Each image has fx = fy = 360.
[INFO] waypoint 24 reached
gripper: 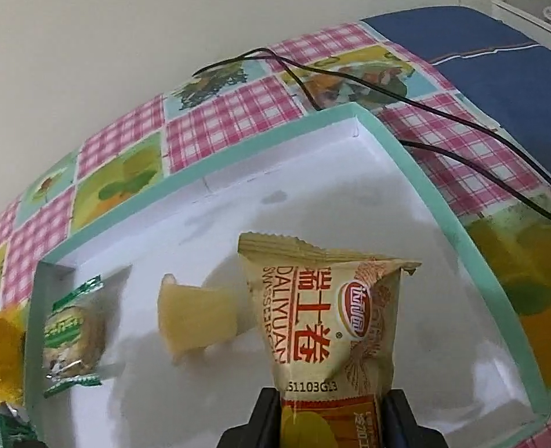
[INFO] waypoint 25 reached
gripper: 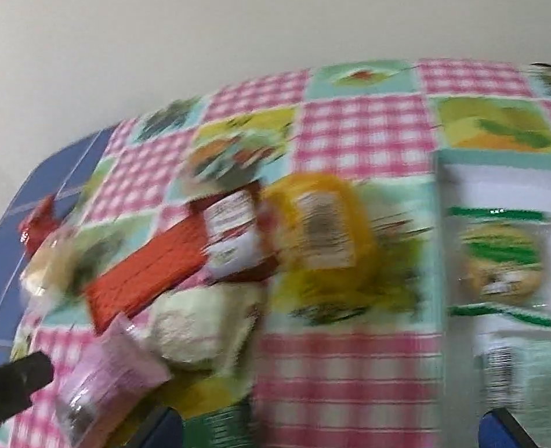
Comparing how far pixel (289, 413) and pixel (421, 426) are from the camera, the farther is pixel (289, 413).
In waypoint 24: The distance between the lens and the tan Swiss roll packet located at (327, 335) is 3.7 in.
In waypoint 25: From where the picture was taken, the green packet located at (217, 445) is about 5.8 in away.
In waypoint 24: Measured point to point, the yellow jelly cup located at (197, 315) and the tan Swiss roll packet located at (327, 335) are 3.7 in apart.
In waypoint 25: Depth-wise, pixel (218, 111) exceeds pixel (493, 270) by 9.5 in.
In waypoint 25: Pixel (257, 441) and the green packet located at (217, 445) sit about 0.8 in from each other.
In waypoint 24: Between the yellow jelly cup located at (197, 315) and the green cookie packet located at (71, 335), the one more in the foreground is the yellow jelly cup.
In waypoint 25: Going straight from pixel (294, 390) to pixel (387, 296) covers 3.0 in.
